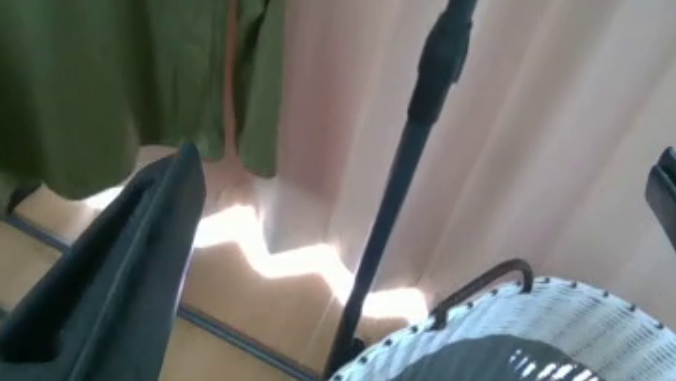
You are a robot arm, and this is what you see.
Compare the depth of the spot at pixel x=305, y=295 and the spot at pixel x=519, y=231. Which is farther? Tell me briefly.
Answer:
Looks like the spot at pixel x=305, y=295.
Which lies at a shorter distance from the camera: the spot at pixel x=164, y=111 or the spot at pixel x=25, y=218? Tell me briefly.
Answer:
The spot at pixel x=164, y=111, I think.
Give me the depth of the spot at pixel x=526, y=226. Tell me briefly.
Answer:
Around 88.5 cm.
